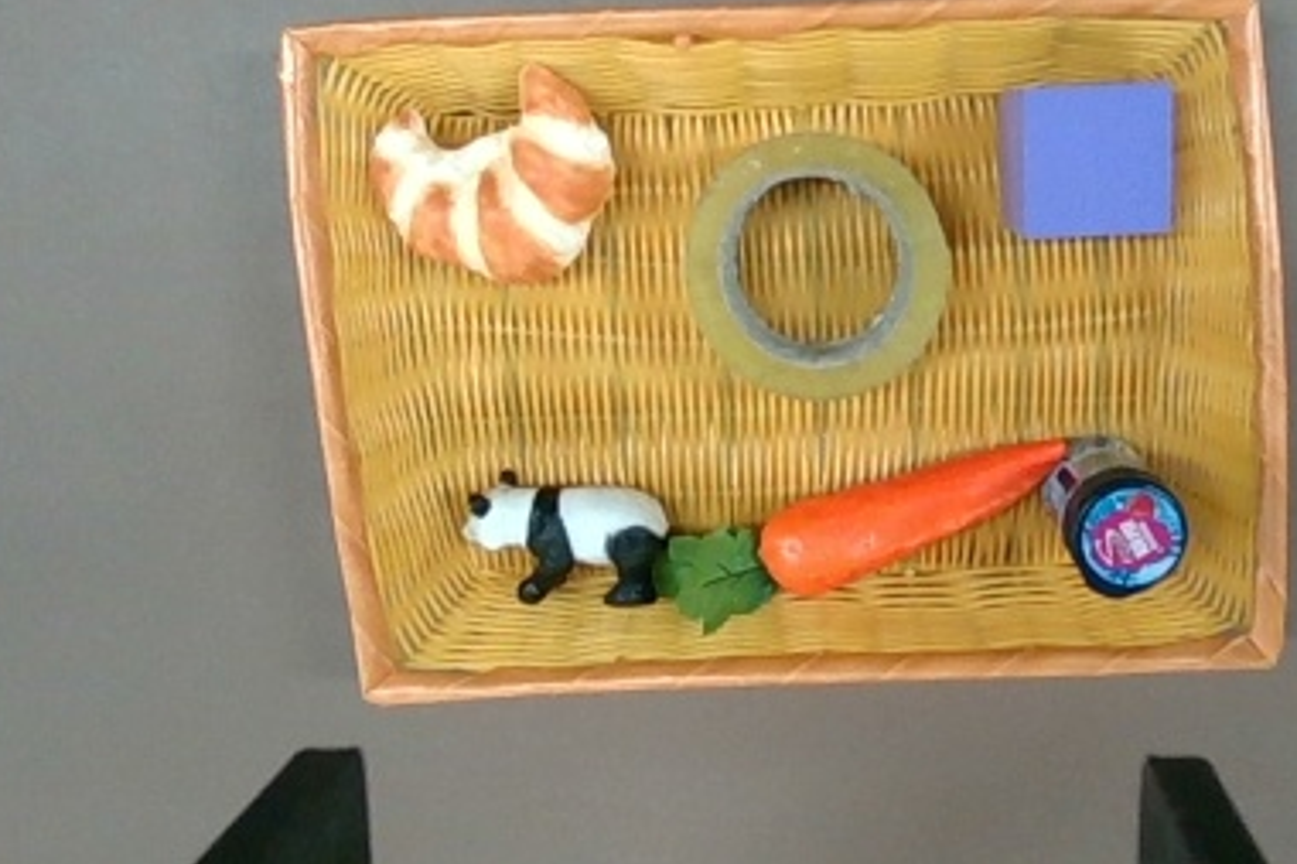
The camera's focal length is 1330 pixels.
Looking through the camera, the small jar is about 0.53 meters away.
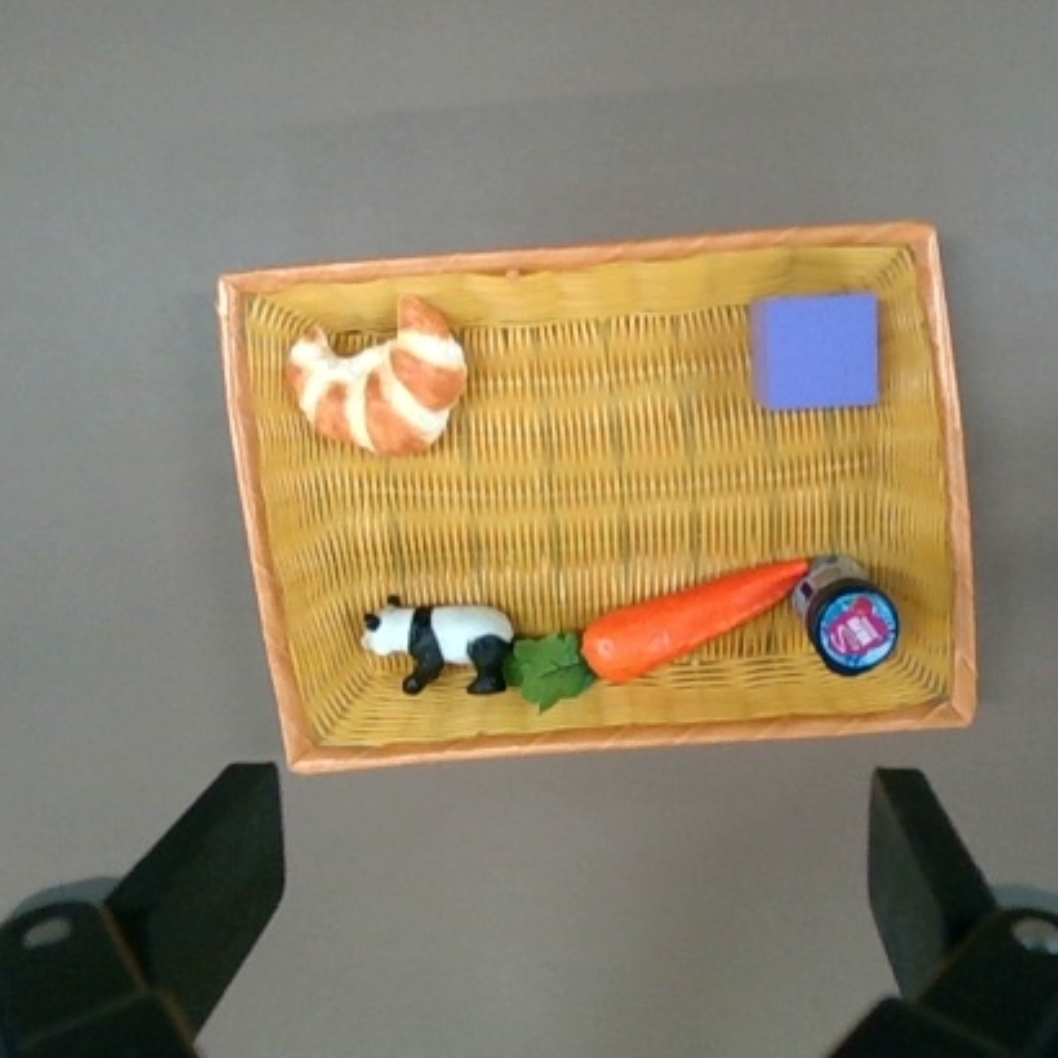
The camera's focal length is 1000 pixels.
Looking through the camera, the purple block is about 0.54 meters away.
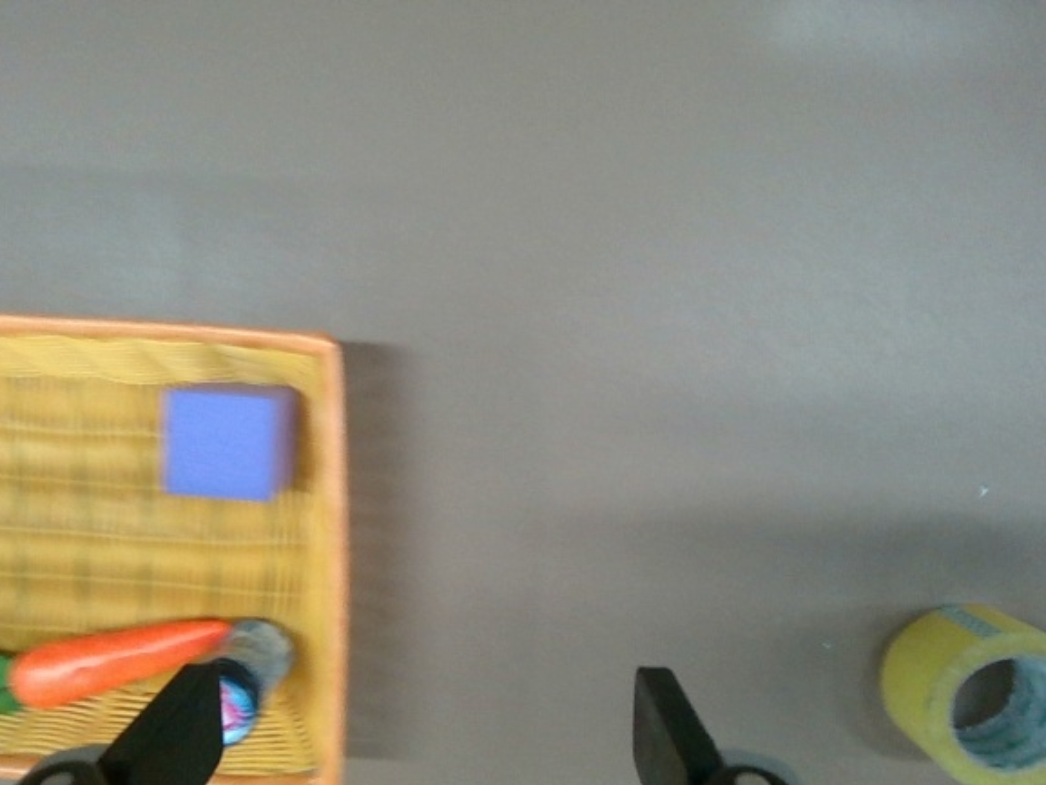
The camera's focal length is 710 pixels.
Looking through the camera, the carrot is about 0.45 meters away.
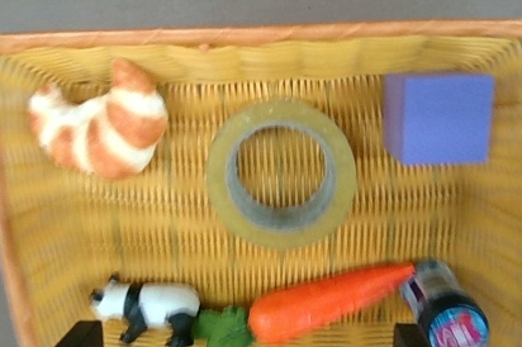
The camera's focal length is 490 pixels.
Looking through the camera, the croissant is about 0.35 meters away.
